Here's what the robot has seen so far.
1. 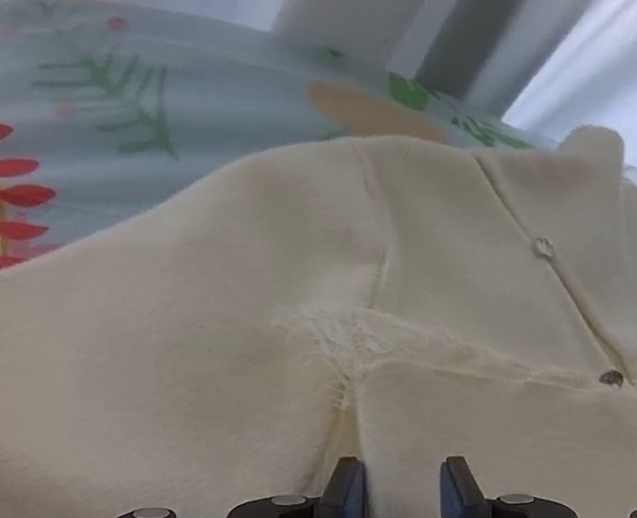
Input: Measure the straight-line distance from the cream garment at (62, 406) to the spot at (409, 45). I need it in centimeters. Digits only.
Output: 24.8
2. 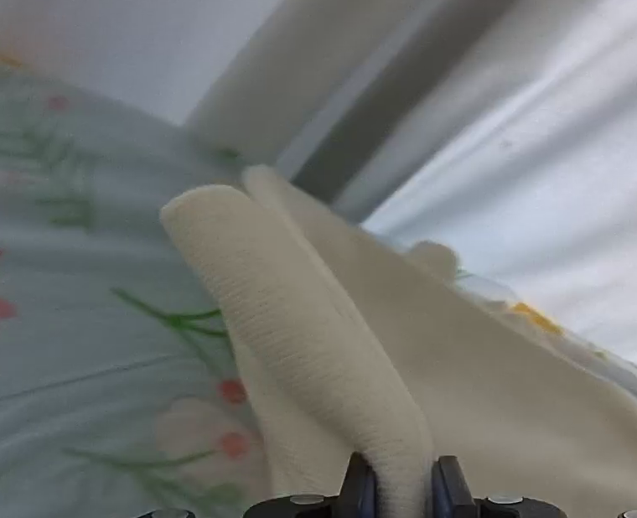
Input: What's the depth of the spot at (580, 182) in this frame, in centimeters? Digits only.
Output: 40.3
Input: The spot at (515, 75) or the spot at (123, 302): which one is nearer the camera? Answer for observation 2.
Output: spot at (123, 302)
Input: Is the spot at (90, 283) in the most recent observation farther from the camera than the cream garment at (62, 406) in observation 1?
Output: Yes.
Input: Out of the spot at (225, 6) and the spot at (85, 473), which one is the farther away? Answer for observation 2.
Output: spot at (225, 6)
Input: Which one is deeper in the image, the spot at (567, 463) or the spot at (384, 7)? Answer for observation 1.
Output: spot at (384, 7)
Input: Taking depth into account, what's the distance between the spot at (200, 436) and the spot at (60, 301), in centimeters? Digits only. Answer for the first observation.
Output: 6.0
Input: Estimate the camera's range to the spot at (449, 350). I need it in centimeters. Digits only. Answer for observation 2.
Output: 33.5
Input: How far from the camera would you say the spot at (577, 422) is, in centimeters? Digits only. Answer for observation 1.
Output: 18.6
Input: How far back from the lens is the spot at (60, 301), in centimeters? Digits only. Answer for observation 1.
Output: 17.7
